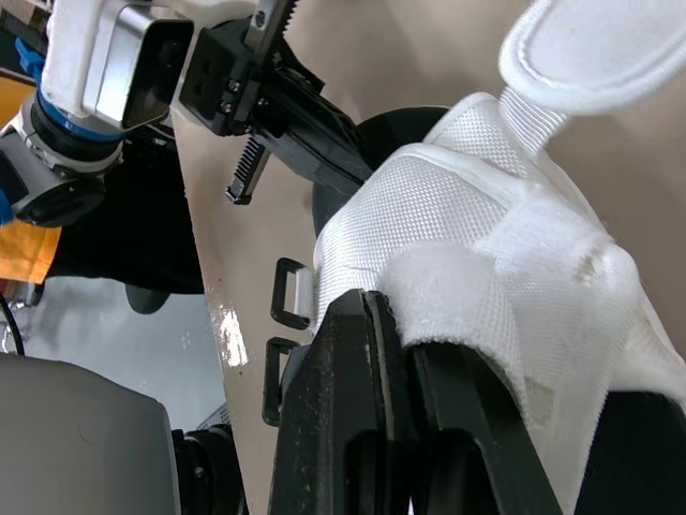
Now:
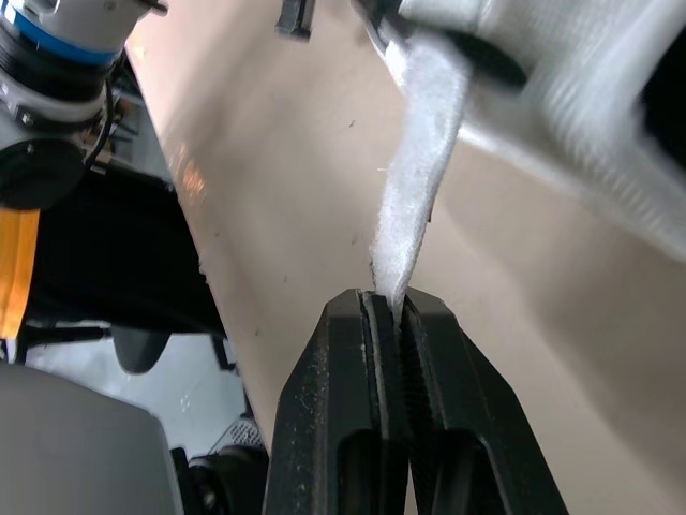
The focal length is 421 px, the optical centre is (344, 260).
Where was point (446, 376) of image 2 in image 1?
on the gripper
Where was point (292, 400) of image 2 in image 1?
on the gripper
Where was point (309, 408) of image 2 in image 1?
on the gripper
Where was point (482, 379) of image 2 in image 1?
on the gripper
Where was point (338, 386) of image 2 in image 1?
on the gripper
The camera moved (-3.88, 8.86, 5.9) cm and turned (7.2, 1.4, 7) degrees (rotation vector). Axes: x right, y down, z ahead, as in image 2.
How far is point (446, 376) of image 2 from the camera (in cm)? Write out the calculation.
In image 1: it moves with the camera, so can't triangulate
Estimated depth ≈ 6.3 cm
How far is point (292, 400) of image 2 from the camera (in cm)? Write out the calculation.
In image 1: it moves with the camera, so can't triangulate
Estimated depth ≈ 6.3 cm
